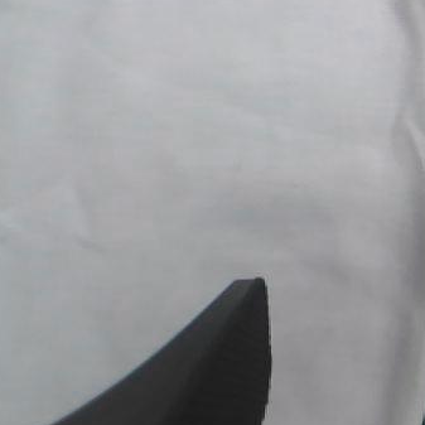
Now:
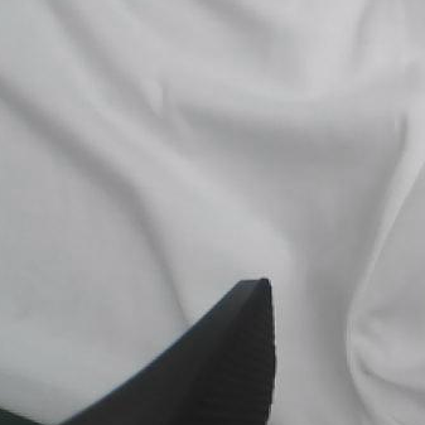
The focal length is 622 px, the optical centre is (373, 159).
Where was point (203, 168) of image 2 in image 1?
out of view
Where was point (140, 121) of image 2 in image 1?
out of view
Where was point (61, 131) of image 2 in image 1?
out of view
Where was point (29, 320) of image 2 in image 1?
out of view
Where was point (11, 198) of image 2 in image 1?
out of view
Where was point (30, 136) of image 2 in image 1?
out of view
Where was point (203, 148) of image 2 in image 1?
out of view
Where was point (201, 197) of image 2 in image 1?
out of view
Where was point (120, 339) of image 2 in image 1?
out of view
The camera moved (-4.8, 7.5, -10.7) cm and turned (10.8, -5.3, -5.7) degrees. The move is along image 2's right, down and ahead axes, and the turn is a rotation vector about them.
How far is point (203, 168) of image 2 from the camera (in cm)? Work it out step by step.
Match in image 1: out of view, so can't triangulate
Depth: about 29.5 cm
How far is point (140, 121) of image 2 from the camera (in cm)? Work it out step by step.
Match in image 1: out of view, so can't triangulate
Depth: about 29.9 cm
